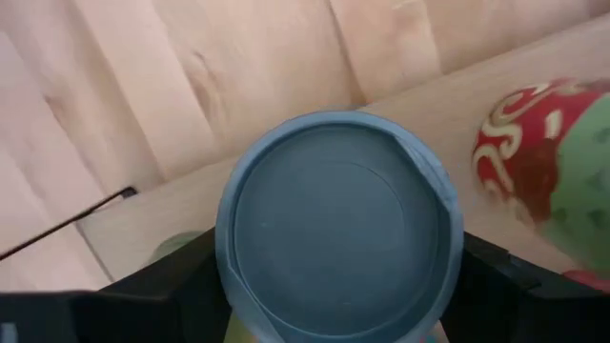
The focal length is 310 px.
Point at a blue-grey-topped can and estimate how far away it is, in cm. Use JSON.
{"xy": [339, 227], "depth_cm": 9.1}
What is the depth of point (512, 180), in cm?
11.6
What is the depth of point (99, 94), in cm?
19.0
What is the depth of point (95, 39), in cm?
18.0
